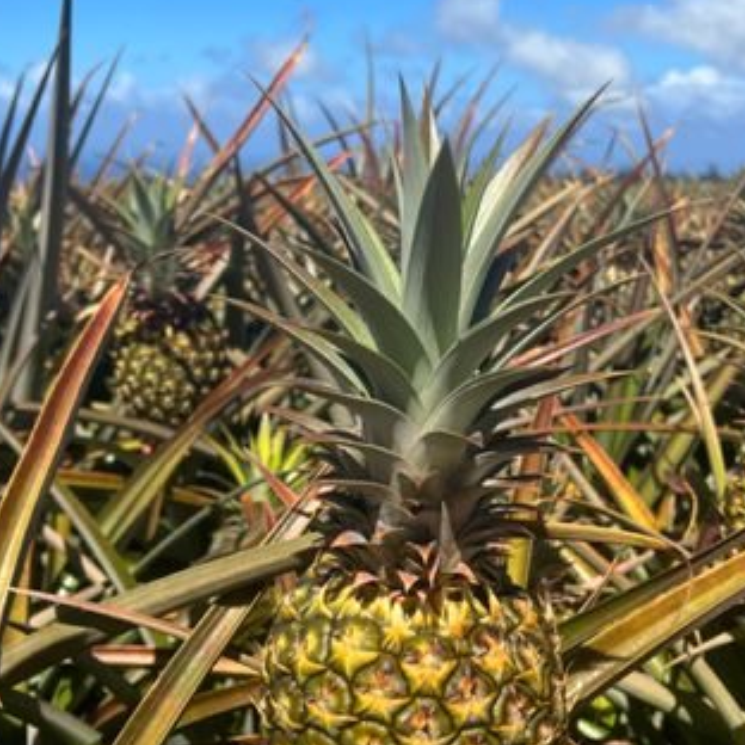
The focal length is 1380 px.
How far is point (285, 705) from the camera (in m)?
0.542
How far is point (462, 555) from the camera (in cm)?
56.3
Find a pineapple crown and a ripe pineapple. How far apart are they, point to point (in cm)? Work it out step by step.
Pineapple crown: at (428, 345), depth ≈ 55.3 cm
Ripe pineapple: at (419, 567), depth ≈ 54.7 cm
Offset in the image plane ≈ 8.8 cm
Depth offset = 55.3 − 54.7 = 0.6 cm
Straight-line distance = √(offset in the image plane² + depth offset²) = √(8.8² + 0.6²) = 8.8 cm
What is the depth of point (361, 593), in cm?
55.0
